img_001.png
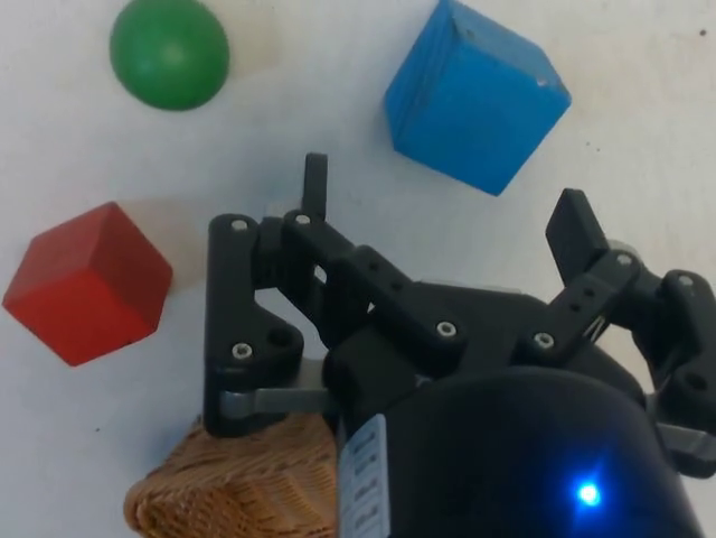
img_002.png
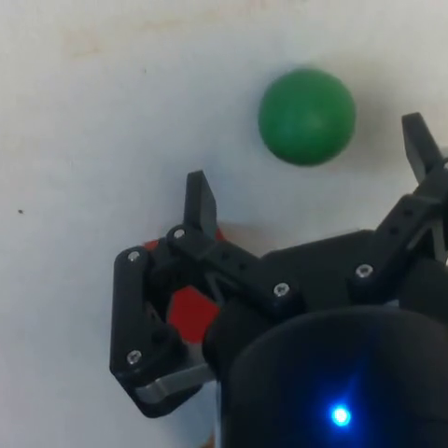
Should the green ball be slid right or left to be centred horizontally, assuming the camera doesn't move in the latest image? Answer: left
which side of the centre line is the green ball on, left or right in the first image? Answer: left
